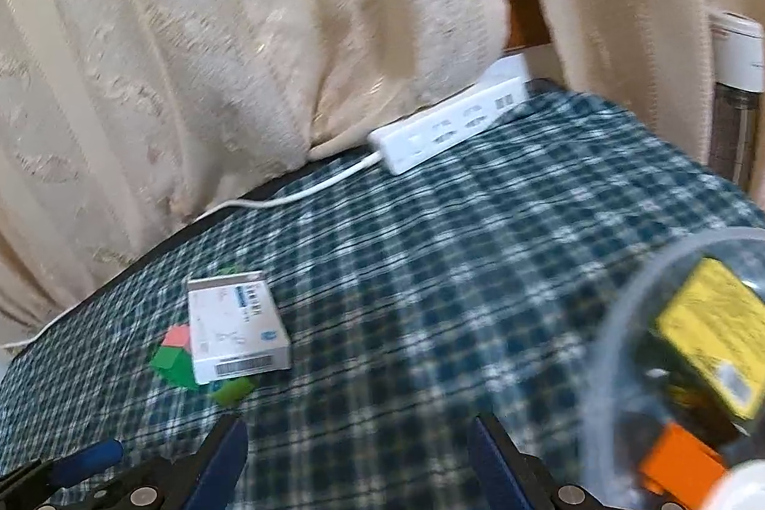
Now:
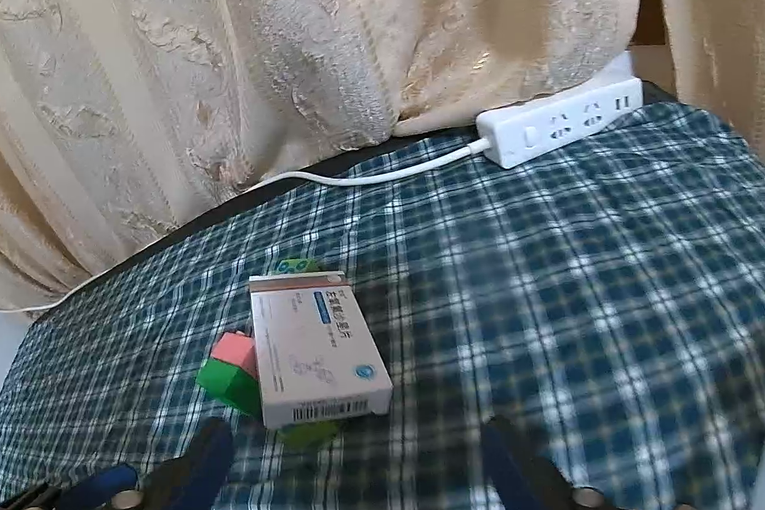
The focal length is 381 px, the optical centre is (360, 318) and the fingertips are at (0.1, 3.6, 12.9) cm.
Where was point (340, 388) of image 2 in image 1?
[250, 348]
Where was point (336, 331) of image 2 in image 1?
[250, 311]
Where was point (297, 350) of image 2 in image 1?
[220, 326]
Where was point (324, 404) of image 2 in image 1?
[238, 360]
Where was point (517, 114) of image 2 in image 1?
[403, 127]
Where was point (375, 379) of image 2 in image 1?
[276, 340]
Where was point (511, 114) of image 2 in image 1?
[397, 128]
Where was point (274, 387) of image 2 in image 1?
[201, 351]
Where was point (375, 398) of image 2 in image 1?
[277, 354]
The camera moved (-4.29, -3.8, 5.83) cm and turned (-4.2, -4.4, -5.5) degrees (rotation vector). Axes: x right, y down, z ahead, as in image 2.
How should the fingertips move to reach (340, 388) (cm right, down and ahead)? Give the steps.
Same point in image 1: (250, 348)
Lens distortion: small
With the camera's turn undone = (250, 348) rotated by (4.2, 4.4, 5.5) degrees = (280, 311)
Shift in y = 311 - 388 = -77 px
Pixels from centre = 311 - 318 = -7 px
Depth = (focal length * move down - pixels from centre * move ahead) / shift = (381 * (-3.8) - (-7) * 5.83) / (-77) = (-1447.8 - (-40.81)) / (-77) = -1406.99 / (-77) = 18.3 cm
Right of the camera = (x - centre x) * depth / focal length = (340 - 360) * 18.3 / 381 = -1.0 cm
Down from the camera = (y - centre y) * depth / focal length = (388 - 318) * 18.3 / 381 = 3.4 cm
From the fingertips = (right, down, depth) - fingertips = (-1.0, 3.4, 18.3) - (0.1, 3.6, 12.9) = (-1.1, -0.2, 5.4) cm
Would closing now pinch that exact spot? no
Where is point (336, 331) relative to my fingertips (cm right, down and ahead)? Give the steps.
Same point in image 1: (250, 311)
Lens distortion: small
With the camera's turn undone = (250, 311) rotated by (4.2, 4.4, 5.5) degrees = (283, 274)
Shift in y = 274 - 331 = -57 px
Pixels from centre = 274 - 318 = -44 px
Depth = (focal length * move down - pixels from centre * move ahead) / shift = (381 * (-3.8) - (-44) * 5.83) / (-57) = (-1447.8 - (-256.52)) / (-57) = -1191.28 / (-57) = 20.9 cm
Right of the camera = (x - centre x) * depth / focal length = (336 - 360) * 20.9 / 381 = -1.3 cm
Down from the camera = (y - centre y) * depth / focal length = (331 - 318) * 20.9 / 381 = 0.7 cm
From the fingertips = (right, down, depth) - fingertips = (-1.3, 0.7, 20.9) - (0.1, 3.6, 12.9) = (-1.4, -2.9, 8.0) cm
Would closing now pinch that exact spot? no
